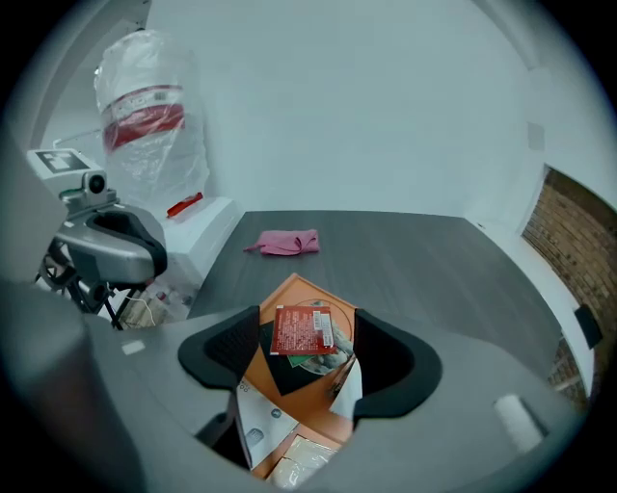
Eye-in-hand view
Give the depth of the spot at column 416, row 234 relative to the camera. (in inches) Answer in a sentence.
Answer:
The z-distance from the camera to the spot at column 416, row 234 is 17.0 in.
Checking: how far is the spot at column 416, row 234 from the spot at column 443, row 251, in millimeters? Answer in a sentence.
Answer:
The spot at column 416, row 234 and the spot at column 443, row 251 sit about 106 mm from each other.
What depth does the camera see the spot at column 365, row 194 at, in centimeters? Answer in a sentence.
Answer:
The estimated depth of the spot at column 365, row 194 from the camera is 51.9 cm.
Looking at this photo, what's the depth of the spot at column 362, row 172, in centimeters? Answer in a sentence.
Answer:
Relative to the camera, the spot at column 362, row 172 sits at a depth of 47.0 cm.
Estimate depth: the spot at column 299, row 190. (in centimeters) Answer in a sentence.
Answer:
The spot at column 299, row 190 is at a depth of 50.3 cm.
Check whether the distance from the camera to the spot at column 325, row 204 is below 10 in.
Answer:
No.
